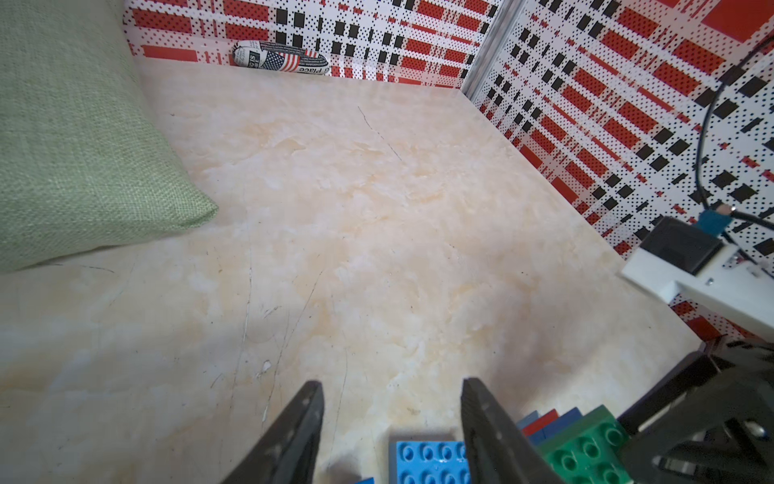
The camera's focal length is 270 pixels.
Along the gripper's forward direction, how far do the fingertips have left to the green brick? Roughly 3.7 cm.
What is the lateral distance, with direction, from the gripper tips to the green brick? 12.2 cm right to line up with the green brick.
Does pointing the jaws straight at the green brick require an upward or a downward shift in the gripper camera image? Down, in its own frame.
